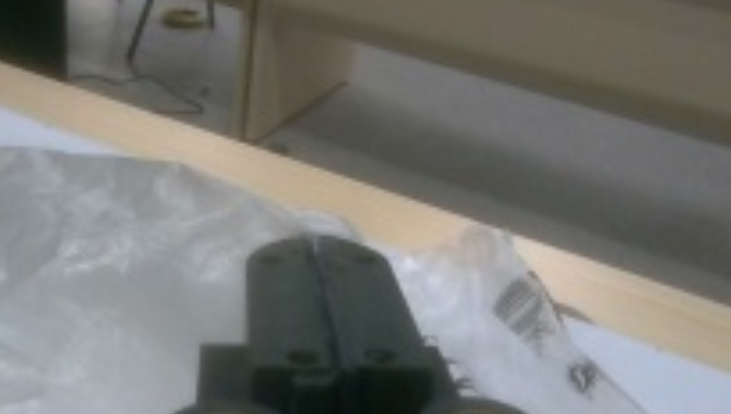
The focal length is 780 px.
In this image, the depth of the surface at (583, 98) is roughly 1.645 metres.
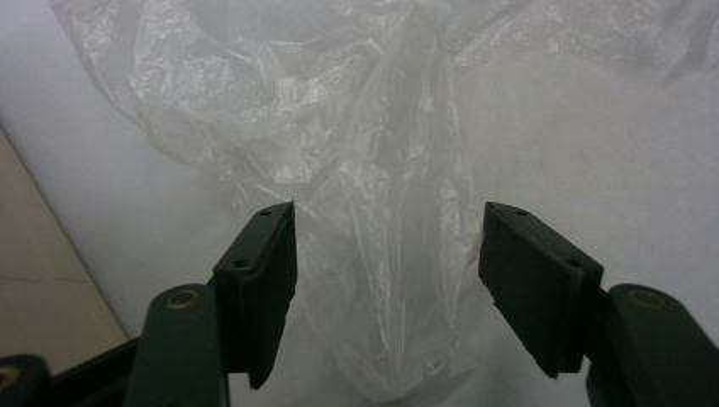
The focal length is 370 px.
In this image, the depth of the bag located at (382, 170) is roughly 0.117 metres.
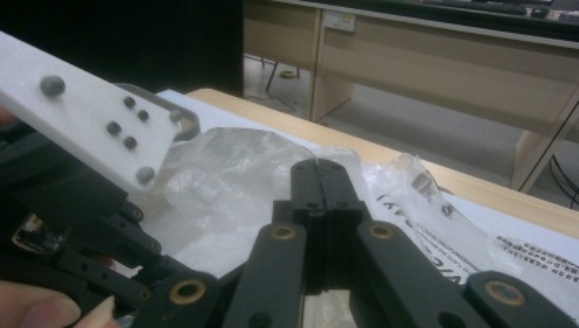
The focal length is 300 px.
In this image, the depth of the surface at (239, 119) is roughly 0.536 metres.
